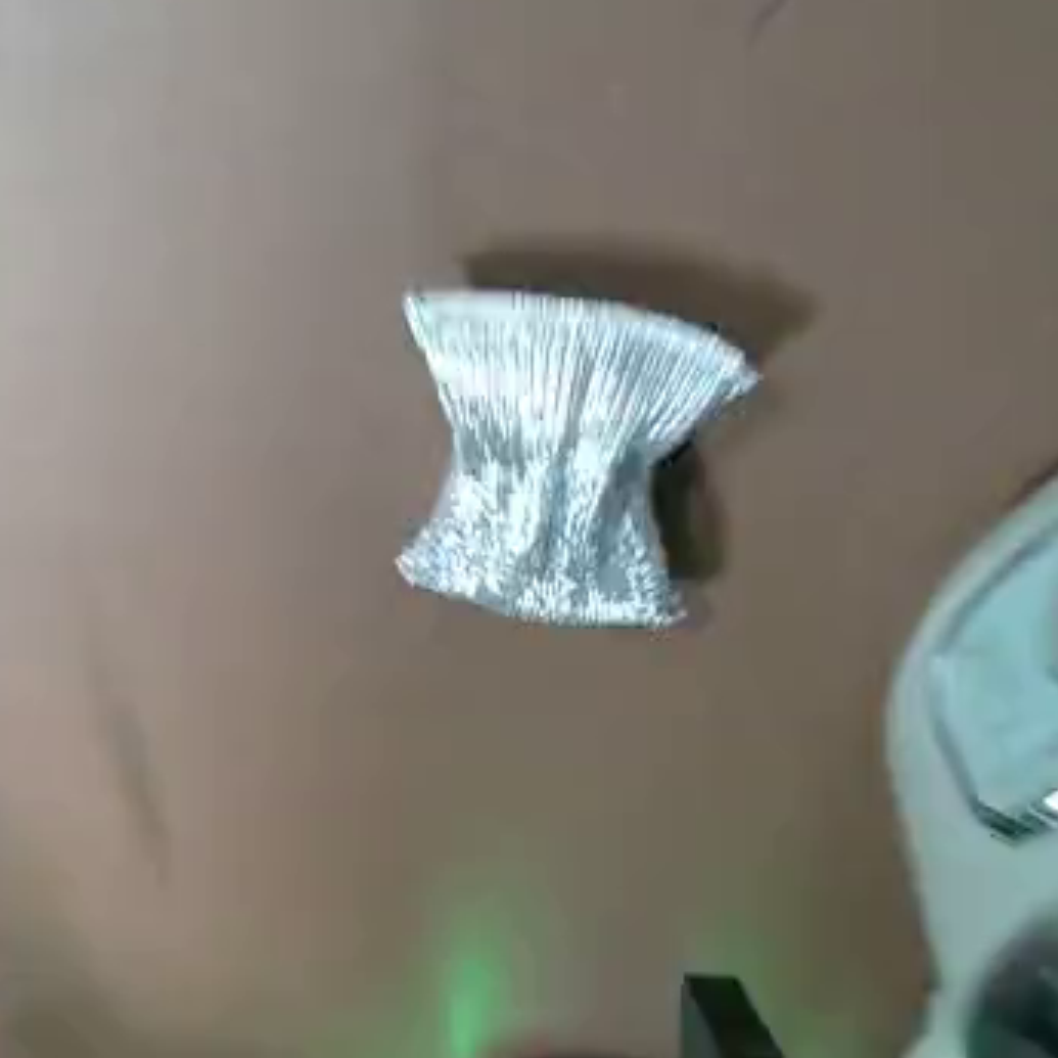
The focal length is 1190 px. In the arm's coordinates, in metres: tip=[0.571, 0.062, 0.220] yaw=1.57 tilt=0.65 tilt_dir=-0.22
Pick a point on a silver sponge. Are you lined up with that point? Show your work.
Silver sponge: at (568, 391)
Going straight down, the gripper lands at: (500, 231)
Error right in the picture ≈ 0.022 m
Error up in the picture ≈ -0.037 m
Picture right, in the arm's axes = (cos(yaw), sin(yaw)) = (cos(1.57), sin(1.57)) = (0.001, 1.000)
Picture up, in the arm's axes = (-sin(yaw), cos(yaw)) = (-1.000, 0.001)
Move = error right * picture right + error up * picture up = 0.022 * (0.001, 1.000) + (-0.037) * (-1.000, 0.001) = (0.037, 0.022) m
Target = tip + move = (0.571, 0.062) + (0.037, 0.022) = (0.608, 0.084) m
Distance to move = sqrt(0.037^2 + 0.022^2) = 0.043 m
Lined up (within 0.02 m)? 0.043 >= 0.02, so no
